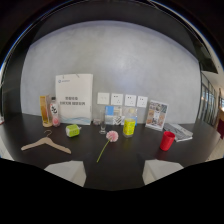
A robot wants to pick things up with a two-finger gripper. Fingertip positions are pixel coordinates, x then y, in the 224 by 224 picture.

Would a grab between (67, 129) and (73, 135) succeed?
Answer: Yes

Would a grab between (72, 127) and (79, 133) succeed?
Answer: Yes

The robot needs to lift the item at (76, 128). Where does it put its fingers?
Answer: [[65, 132], [79, 129]]

